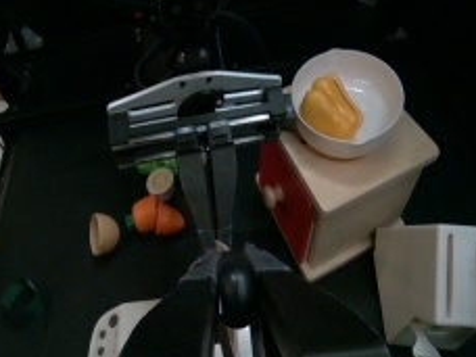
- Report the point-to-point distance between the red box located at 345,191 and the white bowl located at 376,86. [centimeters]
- 10.9cm
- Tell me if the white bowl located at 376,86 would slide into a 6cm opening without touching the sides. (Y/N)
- N
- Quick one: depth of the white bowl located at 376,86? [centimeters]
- 36.7cm
